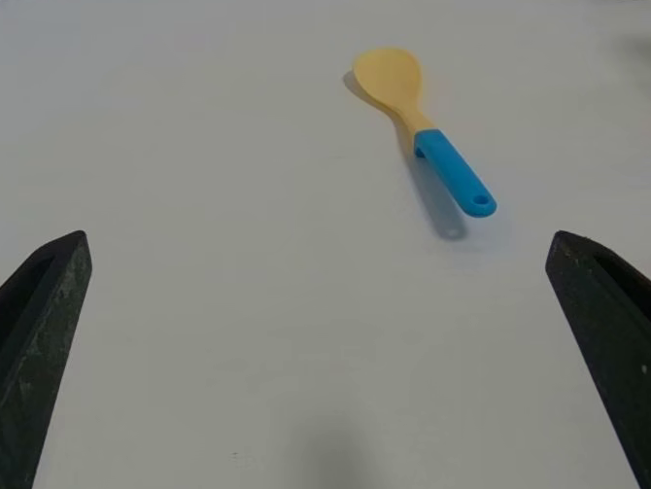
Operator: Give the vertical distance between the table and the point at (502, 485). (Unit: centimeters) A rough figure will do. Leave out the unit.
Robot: 0
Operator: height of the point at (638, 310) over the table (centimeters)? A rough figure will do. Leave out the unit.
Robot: 11
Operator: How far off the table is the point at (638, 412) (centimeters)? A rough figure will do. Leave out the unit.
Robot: 10
